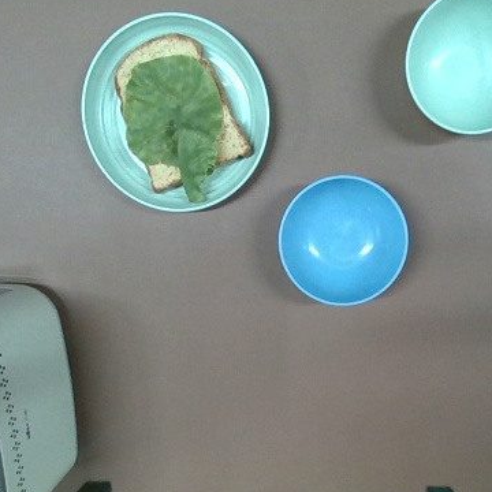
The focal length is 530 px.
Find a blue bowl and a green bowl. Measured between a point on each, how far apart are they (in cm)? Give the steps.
Blue bowl: at (345, 239), depth ≈ 59.0 cm
Green bowl: at (476, 62), depth ≈ 54.6 cm
Difference in the image plane ≈ 22.3 cm
Depth difference = 59.0 - 54.6 = 4.4 cm
Straight-line distance = √(difference in the image plane² + depth difference²) = √(22.3² + 4.4²) = 22.7 cm
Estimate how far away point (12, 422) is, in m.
0.511
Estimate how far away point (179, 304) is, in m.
0.627
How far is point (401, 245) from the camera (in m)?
0.554
